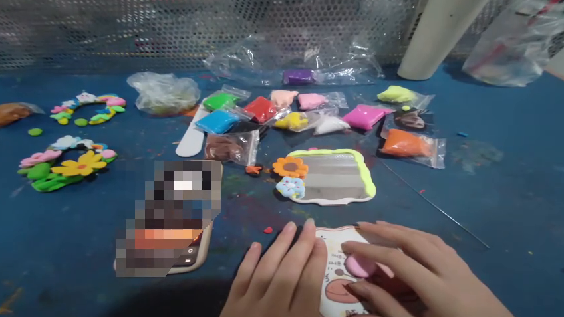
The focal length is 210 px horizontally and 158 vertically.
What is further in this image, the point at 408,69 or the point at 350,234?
the point at 408,69

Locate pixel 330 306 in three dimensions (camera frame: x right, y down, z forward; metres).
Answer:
(0.038, 0.155, 0.152)

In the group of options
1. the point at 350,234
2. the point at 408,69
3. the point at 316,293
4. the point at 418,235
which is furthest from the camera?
the point at 408,69

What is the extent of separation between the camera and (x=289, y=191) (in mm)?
224

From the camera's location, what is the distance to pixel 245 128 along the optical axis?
0.302 m

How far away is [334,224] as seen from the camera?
210 mm

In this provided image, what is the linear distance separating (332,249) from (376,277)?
0.044m

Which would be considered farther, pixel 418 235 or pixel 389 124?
pixel 389 124

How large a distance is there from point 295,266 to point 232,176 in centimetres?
15.8

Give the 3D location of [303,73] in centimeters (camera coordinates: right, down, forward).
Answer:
(4.3, -21.8, 43.4)

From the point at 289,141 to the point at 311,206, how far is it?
135mm

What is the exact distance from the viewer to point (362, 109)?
334 millimetres

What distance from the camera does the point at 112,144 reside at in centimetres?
32.5

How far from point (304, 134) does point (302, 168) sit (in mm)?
91

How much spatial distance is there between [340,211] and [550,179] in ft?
0.854

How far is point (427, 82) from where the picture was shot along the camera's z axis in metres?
0.428

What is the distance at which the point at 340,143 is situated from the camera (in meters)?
0.303

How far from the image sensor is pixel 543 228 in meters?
0.195

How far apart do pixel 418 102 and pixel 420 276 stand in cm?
34.5

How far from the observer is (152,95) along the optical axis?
36.1cm

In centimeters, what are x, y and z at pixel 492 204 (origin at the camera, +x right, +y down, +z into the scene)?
(23.1, 6.7, 21.8)

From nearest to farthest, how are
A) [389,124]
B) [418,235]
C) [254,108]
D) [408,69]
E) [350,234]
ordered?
[418,235] → [350,234] → [389,124] → [254,108] → [408,69]

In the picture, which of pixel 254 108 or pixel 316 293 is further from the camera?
pixel 254 108
